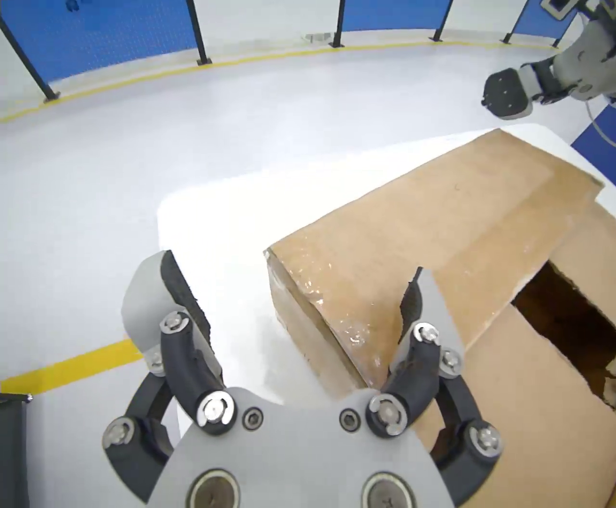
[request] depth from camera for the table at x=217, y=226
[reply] Around 36.2 centimetres
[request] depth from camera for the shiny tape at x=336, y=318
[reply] Around 12.5 centimetres
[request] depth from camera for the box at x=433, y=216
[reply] Around 17.0 centimetres
